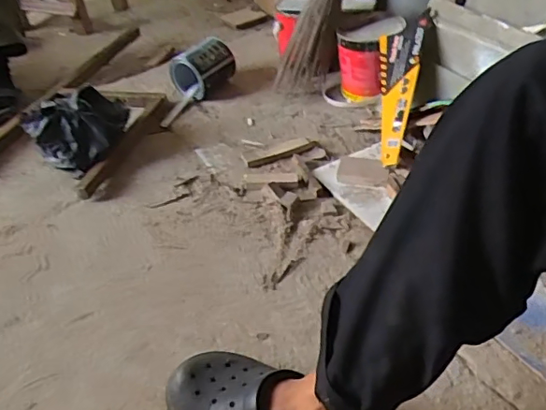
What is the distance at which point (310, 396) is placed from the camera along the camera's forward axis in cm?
55.6

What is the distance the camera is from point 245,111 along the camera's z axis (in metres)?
1.25

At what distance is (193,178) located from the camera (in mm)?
1080

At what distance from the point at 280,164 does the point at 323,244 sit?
0.790 feet

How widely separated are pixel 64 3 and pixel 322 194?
1.17m

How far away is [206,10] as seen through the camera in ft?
6.19

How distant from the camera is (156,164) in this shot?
45.10 inches

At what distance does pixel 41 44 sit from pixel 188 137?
88.4 cm

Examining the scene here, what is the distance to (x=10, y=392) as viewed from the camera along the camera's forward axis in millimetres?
761

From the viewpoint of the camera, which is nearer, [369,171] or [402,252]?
[402,252]

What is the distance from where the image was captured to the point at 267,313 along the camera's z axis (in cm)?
81.6

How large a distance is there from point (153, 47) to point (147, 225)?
2.652 ft

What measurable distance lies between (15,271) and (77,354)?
0.23 meters

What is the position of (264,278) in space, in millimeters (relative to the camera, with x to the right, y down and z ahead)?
(-14, 119, 874)

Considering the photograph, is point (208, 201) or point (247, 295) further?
point (208, 201)

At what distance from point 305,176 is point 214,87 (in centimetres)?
39.2

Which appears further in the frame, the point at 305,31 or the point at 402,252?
the point at 305,31

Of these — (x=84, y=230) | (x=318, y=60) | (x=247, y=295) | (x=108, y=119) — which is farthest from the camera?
(x=318, y=60)

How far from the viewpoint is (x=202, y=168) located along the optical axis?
1101 millimetres

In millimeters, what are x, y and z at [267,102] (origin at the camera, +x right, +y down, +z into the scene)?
(-12, -242, 1271)

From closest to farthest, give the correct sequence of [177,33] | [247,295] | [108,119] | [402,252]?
[402,252] < [247,295] < [108,119] < [177,33]

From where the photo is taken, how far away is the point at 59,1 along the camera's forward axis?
172.7 centimetres

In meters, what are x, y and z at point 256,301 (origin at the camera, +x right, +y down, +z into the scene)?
(-0.025, 0.151, 0.838)
